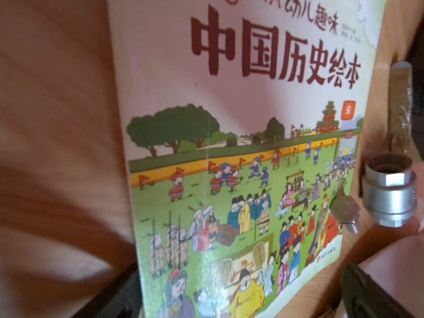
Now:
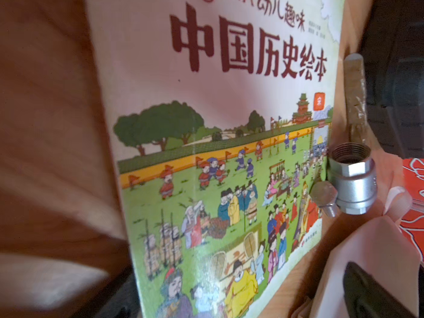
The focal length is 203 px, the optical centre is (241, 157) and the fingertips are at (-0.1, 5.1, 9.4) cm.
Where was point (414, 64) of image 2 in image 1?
out of view
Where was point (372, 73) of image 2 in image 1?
[420, 83]
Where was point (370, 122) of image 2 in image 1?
[414, 133]
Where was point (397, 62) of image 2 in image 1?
out of view
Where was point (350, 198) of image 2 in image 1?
[385, 209]
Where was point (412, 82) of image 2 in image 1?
out of view
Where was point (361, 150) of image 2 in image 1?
[401, 161]
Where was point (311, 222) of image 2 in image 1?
[329, 238]
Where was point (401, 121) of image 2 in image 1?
out of view
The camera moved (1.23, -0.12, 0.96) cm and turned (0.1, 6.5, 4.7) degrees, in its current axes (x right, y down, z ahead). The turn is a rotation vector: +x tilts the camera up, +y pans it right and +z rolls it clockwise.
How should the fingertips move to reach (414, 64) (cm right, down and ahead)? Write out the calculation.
In image 1: out of view, so can't triangulate
Estimated depth ≈ 17.7 cm
Right of the camera ≈ 15.1 cm
Down from the camera ≈ -7.6 cm
From the fingertips = (right, down, depth) - fingertips = (15.1, -7.6, 17.7) - (-0.1, 5.1, 9.4) = (15.2, -12.7, 8.3) cm
Between the fingers? no
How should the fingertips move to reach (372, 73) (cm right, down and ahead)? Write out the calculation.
In image 1: (420, 83)
Lens distortion: small
Without the rotation = (420, 83) rotated by (-0.1, -6.5, -4.7) degrees = (377, 77)
Shift in x = 377 - 372 = 5 px, too small to triangulate
Estimated depth ≈ 20.0 cm
Right of the camera ≈ 12.9 cm
Down from the camera ≈ -7.7 cm
From the fingertips = (right, down, depth) - fingertips = (12.9, -7.7, 20.0) - (-0.1, 5.1, 9.4) = (13.0, -12.8, 10.6) cm
Between the fingers? no
